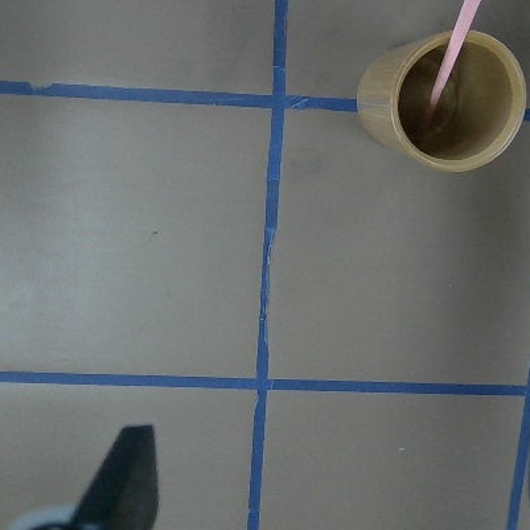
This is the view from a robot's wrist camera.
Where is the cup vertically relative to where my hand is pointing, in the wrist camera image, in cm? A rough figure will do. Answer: 9cm up.
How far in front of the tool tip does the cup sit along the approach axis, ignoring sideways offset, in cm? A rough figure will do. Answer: 28cm.
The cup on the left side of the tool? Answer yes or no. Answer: No.
